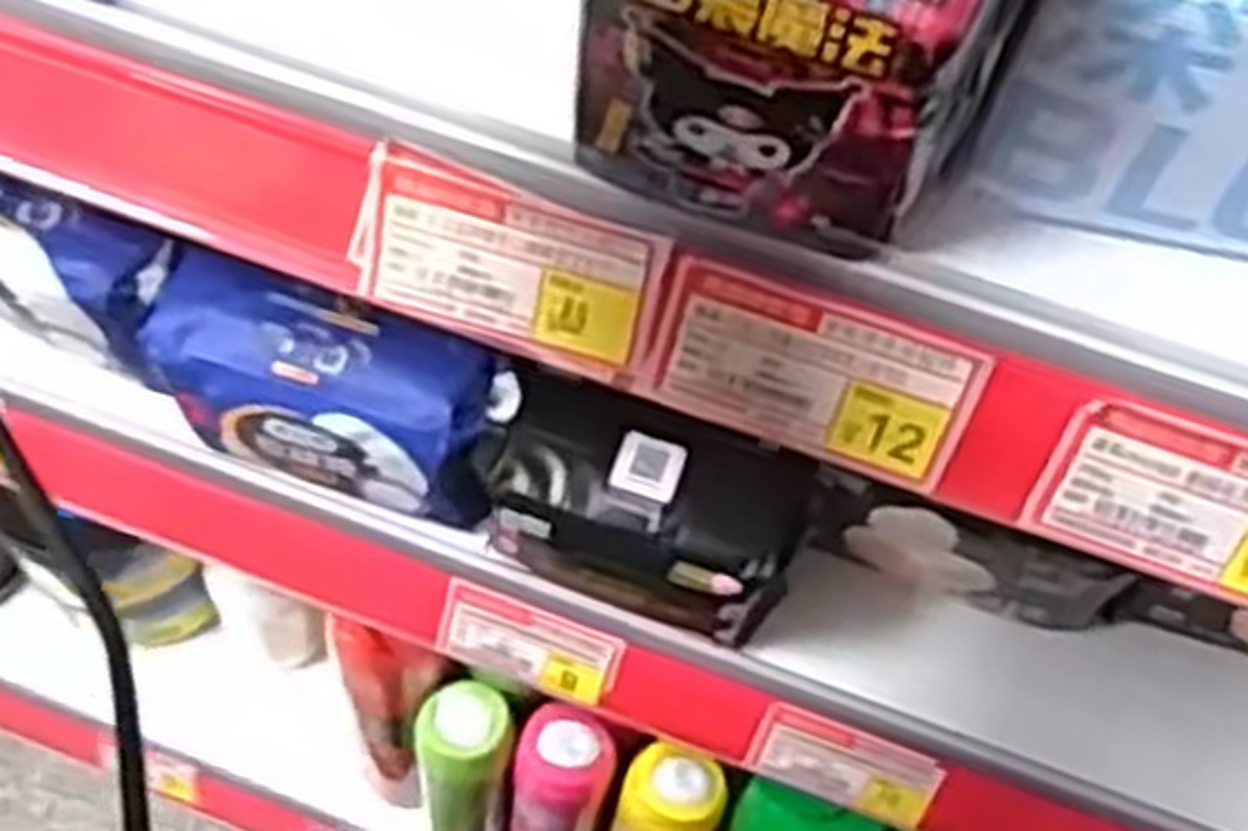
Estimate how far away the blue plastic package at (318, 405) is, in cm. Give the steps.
Endpoints: (140, 322), (479, 441)
Real size ~ 13.3 cm
Size in pixels = sqrt((479 - 140)**2 + (441 - 322)**2) = 359 px
Focal length ~ 1580 px
Depth = focal length * real size / size in pixels = 1580 * 13.3 / 359 = 58.5 cm
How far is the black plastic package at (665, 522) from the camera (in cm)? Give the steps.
Endpoints: (477, 450), (791, 564)
Real size ~ 12.1 cm
Size in pixels = sqrt((791 - 477)**2 + (564 - 450)**2) = 334 px
Depth = focal length * real size / size in pixels = 1580 * 12.1 / 334 = 57.2 cm
